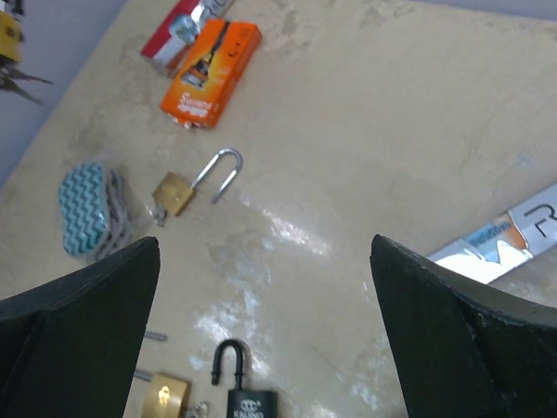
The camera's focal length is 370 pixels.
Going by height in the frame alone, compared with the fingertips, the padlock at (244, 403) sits lower.
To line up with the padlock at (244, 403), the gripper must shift left.
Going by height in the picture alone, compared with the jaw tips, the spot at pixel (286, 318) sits lower.
